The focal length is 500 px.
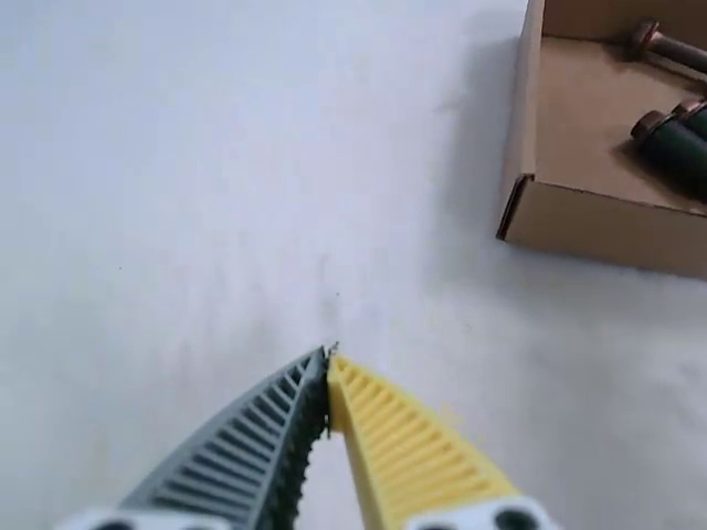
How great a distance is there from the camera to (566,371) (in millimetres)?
174

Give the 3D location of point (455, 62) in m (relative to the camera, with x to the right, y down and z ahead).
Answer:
(0.053, -0.107, 0.263)

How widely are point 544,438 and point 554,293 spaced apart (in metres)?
0.06

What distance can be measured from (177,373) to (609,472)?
6.08 inches

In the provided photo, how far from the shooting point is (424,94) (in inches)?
9.95

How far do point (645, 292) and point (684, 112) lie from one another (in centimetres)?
9.6

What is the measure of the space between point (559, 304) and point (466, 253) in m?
0.04

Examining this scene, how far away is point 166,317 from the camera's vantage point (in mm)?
206

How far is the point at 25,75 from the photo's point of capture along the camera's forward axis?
0.31 meters

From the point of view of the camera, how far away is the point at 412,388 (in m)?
0.18

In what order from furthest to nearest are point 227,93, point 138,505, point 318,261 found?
point 227,93
point 318,261
point 138,505

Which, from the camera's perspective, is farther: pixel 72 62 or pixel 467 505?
pixel 72 62

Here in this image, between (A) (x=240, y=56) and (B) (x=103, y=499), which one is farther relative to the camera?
(A) (x=240, y=56)

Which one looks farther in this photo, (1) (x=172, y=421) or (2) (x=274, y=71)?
(2) (x=274, y=71)

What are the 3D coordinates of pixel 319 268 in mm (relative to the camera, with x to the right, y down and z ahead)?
(-15, 1, 208)

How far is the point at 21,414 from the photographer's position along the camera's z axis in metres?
0.19

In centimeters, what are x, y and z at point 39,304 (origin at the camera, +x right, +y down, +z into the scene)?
(-13.7, 1.6, 21.7)

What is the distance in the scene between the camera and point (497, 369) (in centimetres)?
17.8

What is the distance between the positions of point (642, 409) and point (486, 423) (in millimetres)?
51

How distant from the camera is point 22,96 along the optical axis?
295 mm

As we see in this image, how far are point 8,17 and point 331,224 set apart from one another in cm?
30.8

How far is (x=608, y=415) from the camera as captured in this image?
0.543 ft

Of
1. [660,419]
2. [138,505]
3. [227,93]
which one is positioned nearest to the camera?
[138,505]
